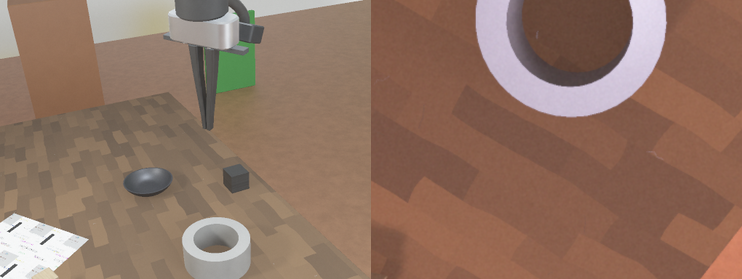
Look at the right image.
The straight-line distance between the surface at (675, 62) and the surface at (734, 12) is 0.049 metres.
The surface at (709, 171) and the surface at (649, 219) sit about 0.057 metres from each other.
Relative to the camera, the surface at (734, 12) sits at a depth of 0.353 metres.
